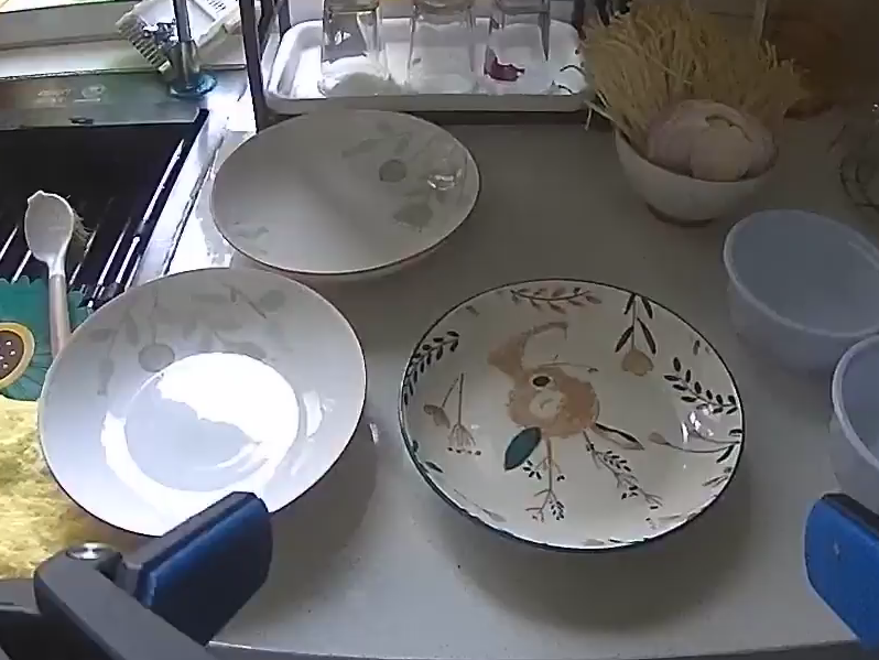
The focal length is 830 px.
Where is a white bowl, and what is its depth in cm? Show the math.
Pixel: (673, 196)
Edge pixels: (623, 172), (749, 200)
Apparent span = sqrt((749 - 623)**2 + (200 - 172)**2) = 129 px
Physical span ~ 8.8 cm
Depth = focal length * physical span / apparent span = 830 * 8.8 / 129 = 56.6 cm
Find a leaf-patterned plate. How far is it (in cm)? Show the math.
Pixel: (563, 410)
Edge pixels: (400, 414), (741, 414)
Apparent span = 741 - 400 = 341 px
Physical span ~ 18.2 cm
Depth = focal length * physical span / apparent span = 830 * 18.2 / 341 = 44.3 cm
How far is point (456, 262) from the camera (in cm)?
54.3
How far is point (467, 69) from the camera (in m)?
0.687
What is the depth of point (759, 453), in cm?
45.3
